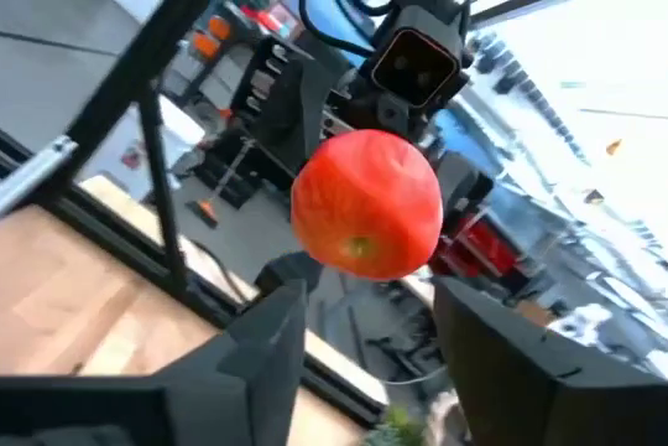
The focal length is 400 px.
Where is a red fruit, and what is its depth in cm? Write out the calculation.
Pixel: (366, 196)
Edge pixels: (296, 179), (440, 226)
Size in pixels = sqrt((440 - 296)^2 + (226 - 179)^2) = 151 px
Actual size ≈ 6.9 cm
Depth = focal length * actual size / size in pixels = 400 * 6.9 / 151 = 18.3 cm
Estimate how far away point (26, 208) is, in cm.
51.5
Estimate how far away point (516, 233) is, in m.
4.745
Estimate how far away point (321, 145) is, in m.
0.189
